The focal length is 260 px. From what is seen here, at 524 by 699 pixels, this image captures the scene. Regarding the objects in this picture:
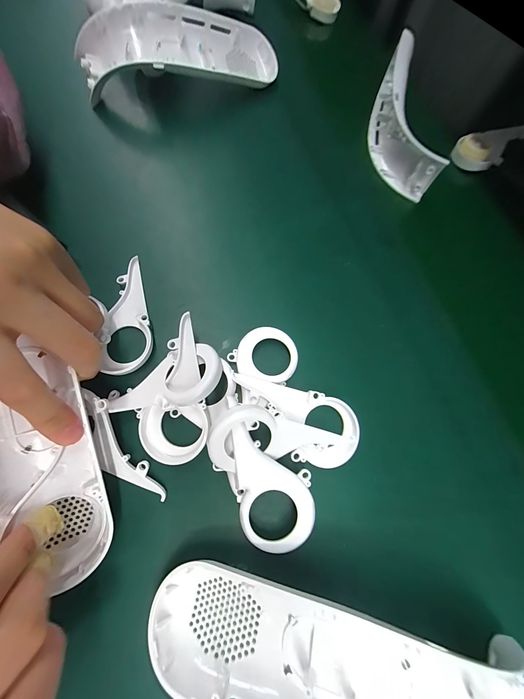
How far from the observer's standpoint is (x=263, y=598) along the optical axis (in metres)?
0.14

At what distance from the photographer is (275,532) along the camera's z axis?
151mm

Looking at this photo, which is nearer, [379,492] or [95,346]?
[95,346]

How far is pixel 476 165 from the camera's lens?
285 mm

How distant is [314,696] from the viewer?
11.9cm

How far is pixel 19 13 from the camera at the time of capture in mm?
437

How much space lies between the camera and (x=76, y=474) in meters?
0.15

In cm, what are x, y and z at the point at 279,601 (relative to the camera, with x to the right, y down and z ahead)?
(0.9, 13.4, 13.7)

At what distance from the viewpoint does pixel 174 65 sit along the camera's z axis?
0.793 ft

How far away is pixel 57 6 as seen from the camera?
1.361 feet

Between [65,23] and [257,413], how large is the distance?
27.83 inches

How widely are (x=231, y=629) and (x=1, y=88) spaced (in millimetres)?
381

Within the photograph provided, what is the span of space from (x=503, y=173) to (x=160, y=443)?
1.449 ft

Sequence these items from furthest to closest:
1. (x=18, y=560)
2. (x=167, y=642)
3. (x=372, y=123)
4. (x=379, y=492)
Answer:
(x=372, y=123)
(x=379, y=492)
(x=167, y=642)
(x=18, y=560)

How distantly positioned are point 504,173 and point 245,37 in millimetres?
324

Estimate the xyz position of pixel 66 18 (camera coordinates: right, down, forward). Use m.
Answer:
(-0.318, -0.538, 0.419)

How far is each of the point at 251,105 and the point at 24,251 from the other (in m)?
0.31

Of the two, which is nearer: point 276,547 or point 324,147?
point 276,547

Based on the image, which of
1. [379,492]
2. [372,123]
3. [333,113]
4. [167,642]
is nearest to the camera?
[167,642]

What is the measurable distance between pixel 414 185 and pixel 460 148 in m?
0.09

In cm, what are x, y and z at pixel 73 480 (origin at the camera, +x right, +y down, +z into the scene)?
(-10.8, 7.5, 14.7)

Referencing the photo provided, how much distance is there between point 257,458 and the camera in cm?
15.5

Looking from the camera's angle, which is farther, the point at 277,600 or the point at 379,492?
the point at 379,492
